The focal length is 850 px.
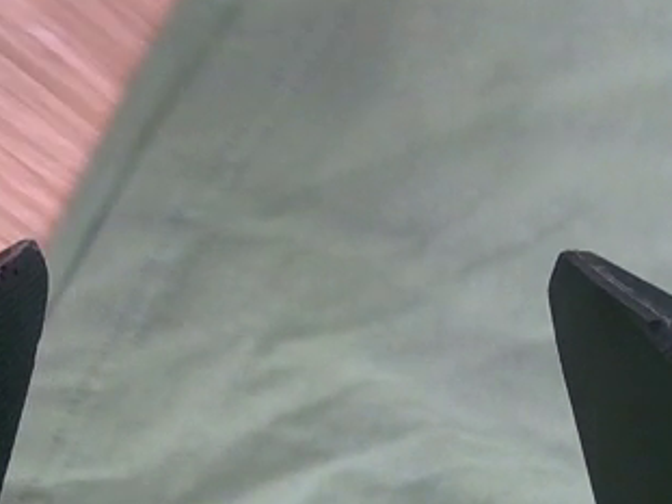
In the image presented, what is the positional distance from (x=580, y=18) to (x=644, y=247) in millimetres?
68

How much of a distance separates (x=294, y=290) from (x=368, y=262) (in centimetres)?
2.0

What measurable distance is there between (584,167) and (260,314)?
95 mm

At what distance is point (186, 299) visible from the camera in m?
0.211

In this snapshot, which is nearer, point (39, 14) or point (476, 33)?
point (39, 14)

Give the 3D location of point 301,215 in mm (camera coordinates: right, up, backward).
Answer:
(-9, 9, -212)

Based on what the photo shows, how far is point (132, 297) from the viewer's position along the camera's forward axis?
0.682 ft

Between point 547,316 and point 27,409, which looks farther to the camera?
point 547,316

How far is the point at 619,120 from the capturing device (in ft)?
0.742

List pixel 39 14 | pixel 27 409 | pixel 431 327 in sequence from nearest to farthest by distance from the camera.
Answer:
pixel 39 14 < pixel 27 409 < pixel 431 327

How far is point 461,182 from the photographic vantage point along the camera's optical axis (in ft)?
0.723

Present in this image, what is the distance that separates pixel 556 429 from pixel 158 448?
0.366ft

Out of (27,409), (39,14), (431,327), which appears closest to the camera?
(39,14)

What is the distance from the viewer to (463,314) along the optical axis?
0.756 ft

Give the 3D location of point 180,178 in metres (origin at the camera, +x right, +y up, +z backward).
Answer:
(-0.037, 0.018, -0.203)

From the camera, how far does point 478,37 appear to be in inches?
8.28

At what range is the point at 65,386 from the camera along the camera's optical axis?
0.209 metres

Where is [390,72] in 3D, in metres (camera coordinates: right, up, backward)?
(0.013, 0.045, -0.207)

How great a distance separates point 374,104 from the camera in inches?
8.23

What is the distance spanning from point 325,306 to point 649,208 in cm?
9.5

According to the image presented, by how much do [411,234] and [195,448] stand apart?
0.255ft

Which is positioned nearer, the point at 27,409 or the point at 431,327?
the point at 27,409

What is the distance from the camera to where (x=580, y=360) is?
0.459ft
